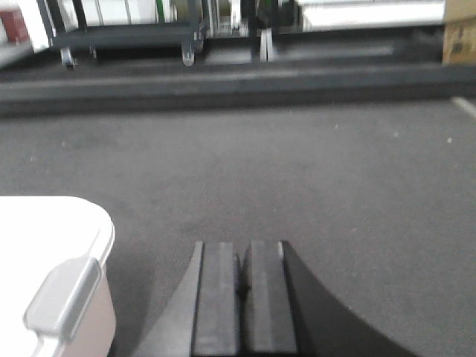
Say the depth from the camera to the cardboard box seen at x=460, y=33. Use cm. The depth is 103.3 cm.
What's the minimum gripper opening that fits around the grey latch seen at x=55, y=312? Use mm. 40 mm wide.
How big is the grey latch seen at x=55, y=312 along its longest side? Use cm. I make the grey latch seen at x=55, y=312 about 6.6 cm.
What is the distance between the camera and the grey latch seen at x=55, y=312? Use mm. Roughly 260 mm from the viewpoint.
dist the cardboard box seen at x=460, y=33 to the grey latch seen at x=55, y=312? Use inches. Looks like 45.9 in.
